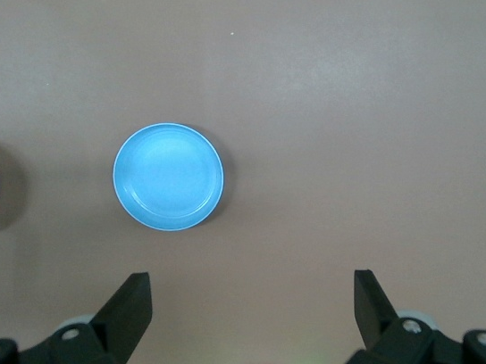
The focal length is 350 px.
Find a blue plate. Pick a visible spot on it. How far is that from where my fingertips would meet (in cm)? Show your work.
Where the fingertips would meet: at (252, 277), depth ≈ 16.4 cm
Blue plate: at (169, 171), depth ≈ 63.6 cm
Ahead = object depth − fingertip depth = 63.6 − 16.4 = 47.2 cm
Right of the fingertips ≈ -18.5 cm
Down from the fingertips ≈ -2.2 cm
Distance = √(ahead² + right² + down²) = √(47.2² + (-18.5)² + (-2.2)²) = 50.7 cm
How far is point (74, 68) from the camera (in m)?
0.614
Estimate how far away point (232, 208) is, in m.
0.652
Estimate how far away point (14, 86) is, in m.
0.615
